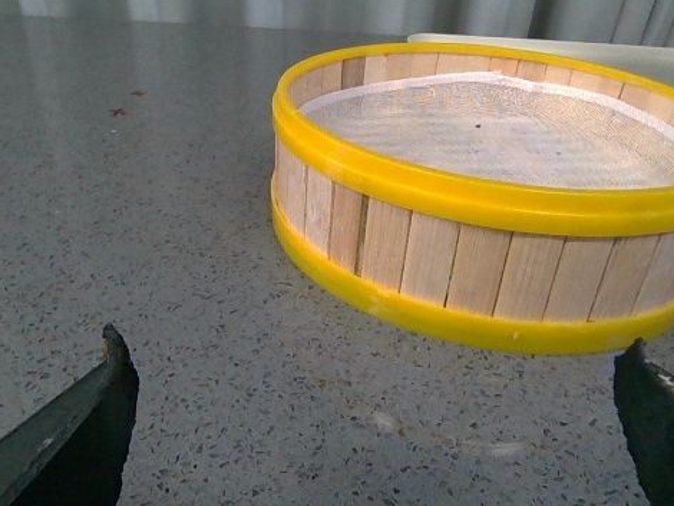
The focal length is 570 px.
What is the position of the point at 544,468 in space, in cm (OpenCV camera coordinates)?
(6.2, 6.5, 17.4)

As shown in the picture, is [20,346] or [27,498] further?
[20,346]

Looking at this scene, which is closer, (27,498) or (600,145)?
(27,498)

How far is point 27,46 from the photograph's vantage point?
0.591 m

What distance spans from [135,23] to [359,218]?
628 millimetres

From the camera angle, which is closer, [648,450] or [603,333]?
[648,450]

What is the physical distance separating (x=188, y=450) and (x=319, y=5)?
67.8cm

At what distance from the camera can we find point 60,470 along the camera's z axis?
7.3cm

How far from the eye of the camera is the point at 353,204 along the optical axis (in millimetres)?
215

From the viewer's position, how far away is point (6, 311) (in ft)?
0.717

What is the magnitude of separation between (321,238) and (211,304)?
0.172 feet

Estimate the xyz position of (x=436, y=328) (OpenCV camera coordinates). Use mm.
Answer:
(38, 29, 218)

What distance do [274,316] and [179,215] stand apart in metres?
0.096

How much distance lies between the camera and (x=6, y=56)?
55.0 centimetres

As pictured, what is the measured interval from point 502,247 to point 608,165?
0.496 feet

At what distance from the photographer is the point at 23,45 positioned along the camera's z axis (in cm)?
59.6

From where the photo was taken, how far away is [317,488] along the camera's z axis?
16.2cm

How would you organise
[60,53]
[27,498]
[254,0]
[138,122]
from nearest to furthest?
[27,498] → [138,122] → [60,53] → [254,0]

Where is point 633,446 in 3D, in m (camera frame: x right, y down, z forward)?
(0.049, 0.032, 0.096)

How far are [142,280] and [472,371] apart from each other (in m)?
0.140

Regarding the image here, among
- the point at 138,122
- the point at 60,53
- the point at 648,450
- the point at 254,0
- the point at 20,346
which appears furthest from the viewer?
the point at 254,0

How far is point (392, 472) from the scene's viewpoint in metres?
0.169

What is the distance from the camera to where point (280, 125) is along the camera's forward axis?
244 millimetres
